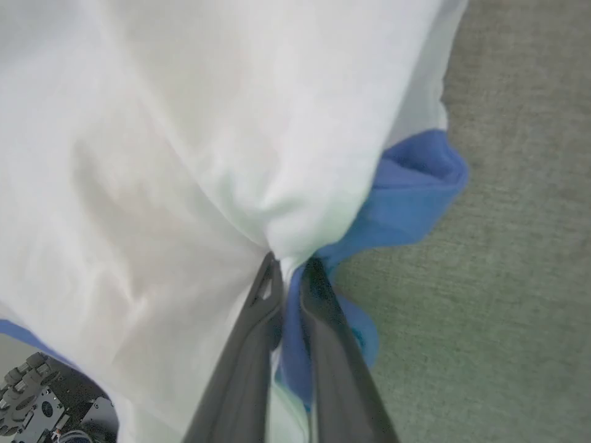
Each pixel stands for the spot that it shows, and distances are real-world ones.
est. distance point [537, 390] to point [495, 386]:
0.5in
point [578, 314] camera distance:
3.3in
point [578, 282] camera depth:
3.3in
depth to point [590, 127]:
3.2in
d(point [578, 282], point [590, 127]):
1.7in
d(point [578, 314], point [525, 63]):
2.9in
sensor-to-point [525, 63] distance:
3.3in
